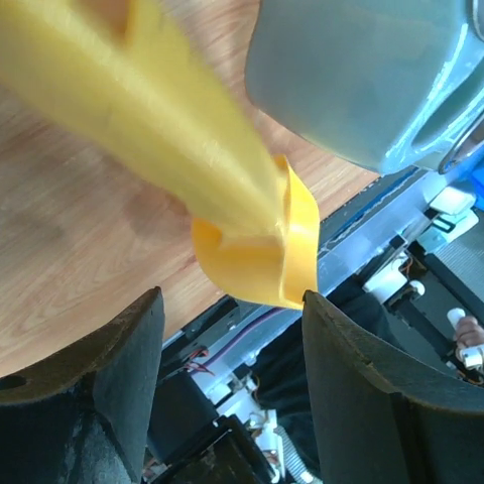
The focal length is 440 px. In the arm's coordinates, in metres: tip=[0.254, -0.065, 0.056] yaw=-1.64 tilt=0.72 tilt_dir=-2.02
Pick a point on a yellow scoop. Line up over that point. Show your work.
Yellow scoop: pixel (103, 78)
Going straight down, the gripper lands at: (153, 200)
Error right in the picture ≈ -0.009 m
Error up in the picture ≈ 0.082 m
Picture right, in the arm's axes = (cos(yaw), sin(yaw)) = (cos(-1.64), sin(-1.64)) = (-0.069, -0.998)
Picture up, in the arm's axes = (-sin(yaw), cos(yaw)) = (0.998, -0.069)
Move = error right · picture right + error up · picture up = -0.009 · (-0.069, -0.998) + 0.082 · (0.998, -0.069) = (0.082, 0.003) m
Goal = tip + move = (0.254, -0.065) + (0.082, 0.003) = (0.336, -0.062) m
Distance to move = √(0.082² + 0.003²) = 0.082 m
Lined up before the move (within 0.02 m)? 0.082 ≥ 0.02, so no
